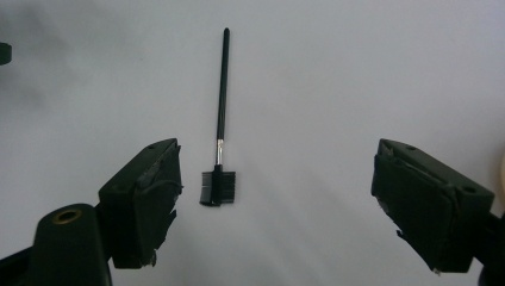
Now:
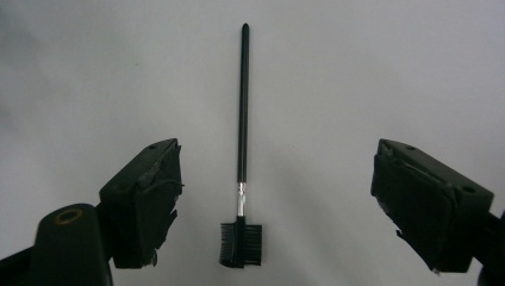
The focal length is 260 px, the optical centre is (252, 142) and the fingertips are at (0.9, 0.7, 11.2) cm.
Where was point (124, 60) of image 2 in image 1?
[131, 56]
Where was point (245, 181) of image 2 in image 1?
[222, 138]
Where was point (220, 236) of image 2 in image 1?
[201, 182]
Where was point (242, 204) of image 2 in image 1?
[219, 155]
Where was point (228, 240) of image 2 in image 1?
[207, 185]
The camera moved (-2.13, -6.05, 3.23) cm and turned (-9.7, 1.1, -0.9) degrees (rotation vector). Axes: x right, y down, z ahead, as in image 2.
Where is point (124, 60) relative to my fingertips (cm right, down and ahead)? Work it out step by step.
In image 1: (131, 56)
Lens distortion: small
Without the rotation = (131, 56) rotated by (9.7, -1.1, 0.9) degrees = (117, 0)
Parallax in y = 0 - 60 = -60 px
Pixels from centre = 0 - 142 = -142 px
Depth = (focal length · move down - pixels from centre · move ahead) / parallax = (260 · (-6.05) - (-142) · 3.23) / (-60) = (-1573 - (-458.66)) / (-60) = -1114.34 / (-60) = 18.6 cm
Right of the camera = (x - centre x) · depth / focal length = (124 - 252) · 18.6 / 260 = -9.2 cm
Down from the camera = (y - centre y) · depth / focal length = (60 - 142) · 18.6 / 260 = -5.9 cm
From the fingertips = (right, down, depth) - fingertips = (-9.2, -5.9, 18.6) - (0.9, 0.7, 11.2) = (-10.1, -6.6, 7.4) cm
Is that point where the fingertips would close? no
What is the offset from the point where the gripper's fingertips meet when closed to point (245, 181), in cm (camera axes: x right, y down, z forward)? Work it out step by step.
In image 1: (222, 138)
Lens distortion: small
Without the rotation = (222, 138) rotated by (9.7, -1.1, 0.9) degrees = (217, 93)
Parallax in y = 93 - 181 = -88 px
Pixels from centre = 93 - 142 = -49 px
Depth = (focal length · move down - pixels from centre · move ahead) / parallax = (260 · (-6.05) - (-49) · 3.23) / (-88) = (-1573 - (-158.27)) / (-88) = -1414.73 / (-88) = 16.1 cm
Right of the camera = (x - centre x) · depth / focal length = (245 - 252) · 16.1 / 260 = -0.4 cm
Down from the camera = (y - centre y) · depth / focal length = (181 - 142) · 16.1 / 260 = 2.4 cm
From the fingertips = (right, down, depth) - fingertips = (-0.4, 2.4, 16.1) - (0.9, 0.7, 11.2) = (-1.3, 1.7, 4.9) cm
Is that point where the fingertips would close? no
